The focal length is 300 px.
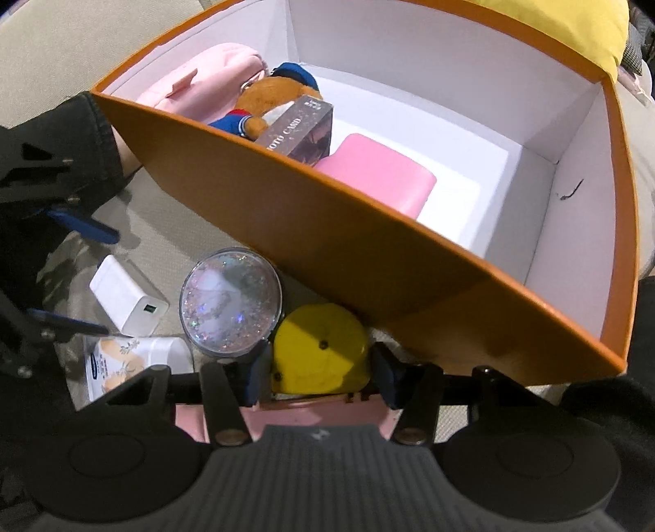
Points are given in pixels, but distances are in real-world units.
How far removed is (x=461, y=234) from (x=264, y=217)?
13.2 cm

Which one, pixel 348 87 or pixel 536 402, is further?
pixel 348 87

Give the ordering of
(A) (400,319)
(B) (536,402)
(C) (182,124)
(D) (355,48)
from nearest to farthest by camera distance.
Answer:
(B) (536,402) → (C) (182,124) → (A) (400,319) → (D) (355,48)

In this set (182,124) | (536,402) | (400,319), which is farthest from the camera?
(400,319)

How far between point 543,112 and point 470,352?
20.7 cm

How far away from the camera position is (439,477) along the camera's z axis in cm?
4.3

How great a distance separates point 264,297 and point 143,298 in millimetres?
80

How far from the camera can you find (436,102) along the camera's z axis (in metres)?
0.235

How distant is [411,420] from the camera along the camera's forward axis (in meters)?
0.064

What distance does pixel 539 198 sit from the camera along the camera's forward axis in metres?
0.193

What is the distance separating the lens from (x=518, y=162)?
0.207 m

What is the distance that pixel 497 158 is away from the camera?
0.210 metres

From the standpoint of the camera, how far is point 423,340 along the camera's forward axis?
140 mm

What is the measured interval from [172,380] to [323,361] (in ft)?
0.229

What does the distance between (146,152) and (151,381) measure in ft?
0.500

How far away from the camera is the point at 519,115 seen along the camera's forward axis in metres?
0.187

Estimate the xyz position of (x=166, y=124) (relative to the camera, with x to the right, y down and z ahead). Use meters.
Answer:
(-0.065, -0.064, 0.097)

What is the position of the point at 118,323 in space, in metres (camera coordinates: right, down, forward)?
(-0.135, 0.026, 0.159)

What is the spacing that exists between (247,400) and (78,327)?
0.136 metres

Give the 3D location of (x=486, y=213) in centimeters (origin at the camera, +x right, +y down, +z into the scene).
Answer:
(11.4, -5.0, 19.3)

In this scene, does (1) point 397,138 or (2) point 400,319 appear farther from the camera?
(1) point 397,138

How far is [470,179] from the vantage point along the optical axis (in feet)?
0.670

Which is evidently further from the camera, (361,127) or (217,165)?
(361,127)
